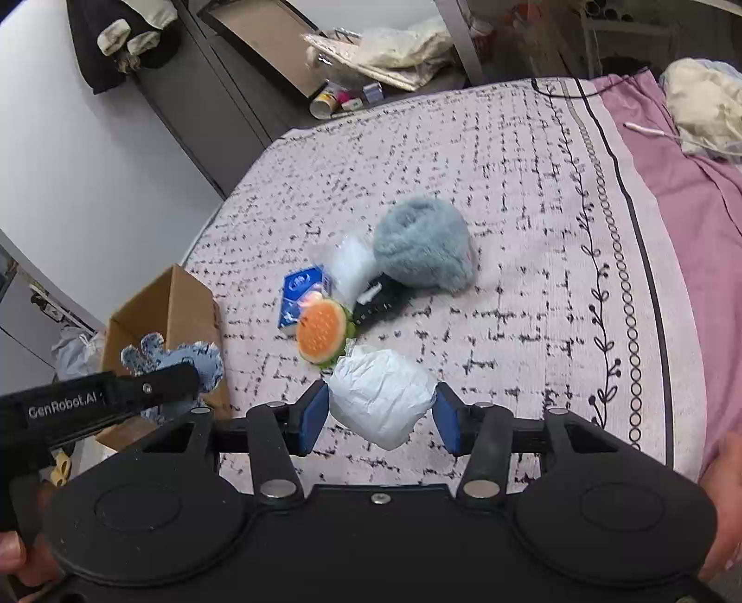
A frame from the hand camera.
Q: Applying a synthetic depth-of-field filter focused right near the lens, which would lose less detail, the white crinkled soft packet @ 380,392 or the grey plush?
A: The white crinkled soft packet
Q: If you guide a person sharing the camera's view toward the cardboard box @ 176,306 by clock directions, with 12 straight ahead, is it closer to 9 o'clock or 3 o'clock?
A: 9 o'clock
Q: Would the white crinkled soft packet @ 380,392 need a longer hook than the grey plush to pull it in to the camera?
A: No
